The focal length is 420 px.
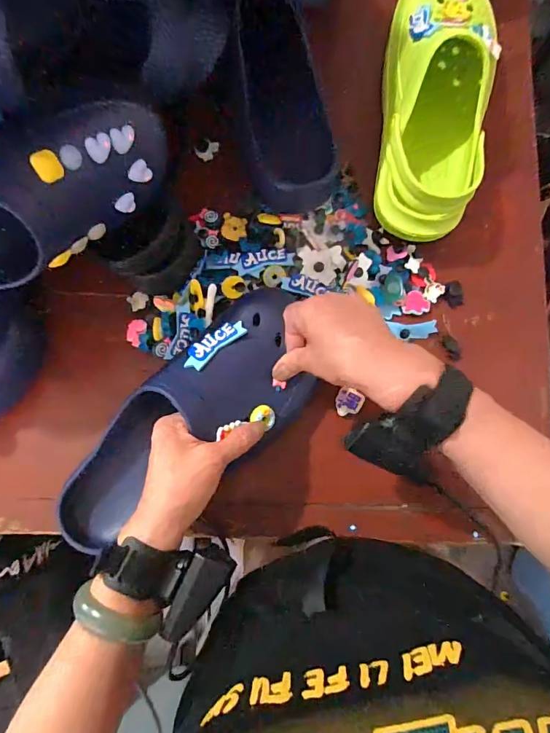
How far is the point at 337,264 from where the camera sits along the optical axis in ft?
1.357

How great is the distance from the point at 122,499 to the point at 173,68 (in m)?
0.382

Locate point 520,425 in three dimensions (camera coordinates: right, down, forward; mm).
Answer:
(160, 39, 267)

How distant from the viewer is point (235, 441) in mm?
335

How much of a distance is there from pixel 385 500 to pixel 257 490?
12.8 centimetres

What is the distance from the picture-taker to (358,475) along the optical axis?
0.412m

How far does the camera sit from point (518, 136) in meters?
0.466

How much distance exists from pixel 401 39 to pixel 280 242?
0.768ft

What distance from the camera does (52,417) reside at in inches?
17.28

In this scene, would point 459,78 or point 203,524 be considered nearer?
point 203,524

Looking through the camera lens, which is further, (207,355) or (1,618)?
(1,618)

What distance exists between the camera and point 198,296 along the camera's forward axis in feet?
1.383

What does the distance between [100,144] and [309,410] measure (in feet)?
0.944

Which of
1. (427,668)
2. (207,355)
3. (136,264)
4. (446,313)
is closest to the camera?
(427,668)

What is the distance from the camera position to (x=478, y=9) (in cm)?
42.6

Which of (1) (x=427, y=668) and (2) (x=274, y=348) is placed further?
(2) (x=274, y=348)

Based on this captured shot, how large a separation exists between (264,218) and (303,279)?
7.9 centimetres

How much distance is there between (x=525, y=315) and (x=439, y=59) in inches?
11.86

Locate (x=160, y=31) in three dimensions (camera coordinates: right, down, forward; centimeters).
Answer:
(-9.0, -26.4, 33.7)

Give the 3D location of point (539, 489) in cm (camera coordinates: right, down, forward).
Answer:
(16.0, 7.4, 24.6)

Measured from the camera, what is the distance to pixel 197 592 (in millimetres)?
313

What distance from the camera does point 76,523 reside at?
37.5 centimetres

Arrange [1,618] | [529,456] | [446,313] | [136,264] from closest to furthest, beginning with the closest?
[529,456], [136,264], [446,313], [1,618]
